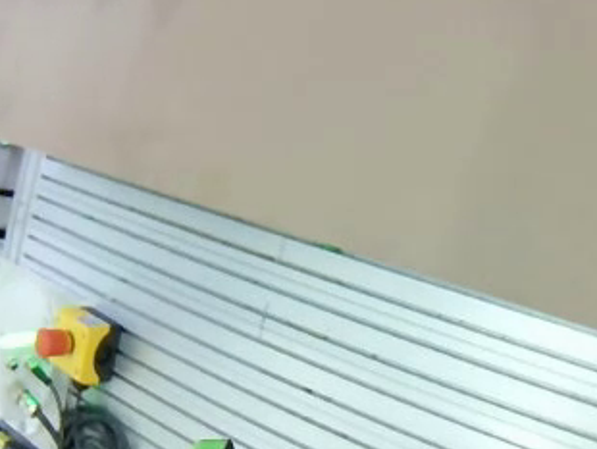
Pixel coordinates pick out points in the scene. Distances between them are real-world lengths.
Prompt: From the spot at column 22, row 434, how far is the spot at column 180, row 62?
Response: ~0.648 meters

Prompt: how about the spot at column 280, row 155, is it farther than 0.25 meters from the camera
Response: yes

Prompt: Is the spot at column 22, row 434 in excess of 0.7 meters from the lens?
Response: yes

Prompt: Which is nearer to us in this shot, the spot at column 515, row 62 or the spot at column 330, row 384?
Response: Closer: the spot at column 515, row 62

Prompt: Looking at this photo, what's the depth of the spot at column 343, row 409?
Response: Looks like 0.699 meters.

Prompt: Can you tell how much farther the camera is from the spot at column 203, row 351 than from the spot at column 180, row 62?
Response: 0.137 meters.

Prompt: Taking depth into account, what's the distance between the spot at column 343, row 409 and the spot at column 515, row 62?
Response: About 0.391 meters, straight-line.

